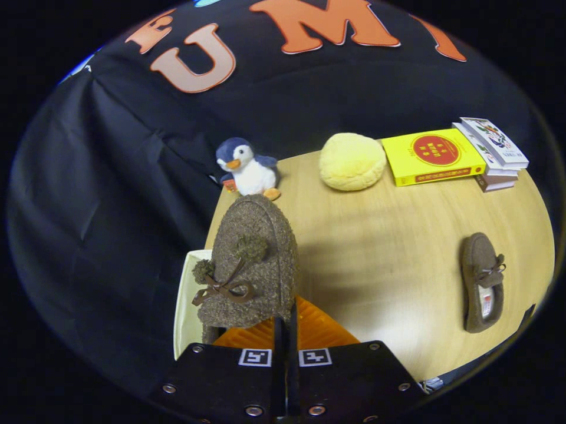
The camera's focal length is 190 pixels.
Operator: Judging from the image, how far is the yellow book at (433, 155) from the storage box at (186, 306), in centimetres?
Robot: 67.0 cm or so.
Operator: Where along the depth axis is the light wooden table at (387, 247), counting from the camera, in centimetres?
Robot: It's 35.1 cm away.
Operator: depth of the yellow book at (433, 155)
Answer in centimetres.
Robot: Approximately 36.8 cm.
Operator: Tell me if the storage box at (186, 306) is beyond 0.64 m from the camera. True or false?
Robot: False
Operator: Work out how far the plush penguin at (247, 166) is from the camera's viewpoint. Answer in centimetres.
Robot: Somewhere near 50.7 cm.
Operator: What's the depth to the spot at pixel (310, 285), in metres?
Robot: It's about 0.378 m away.
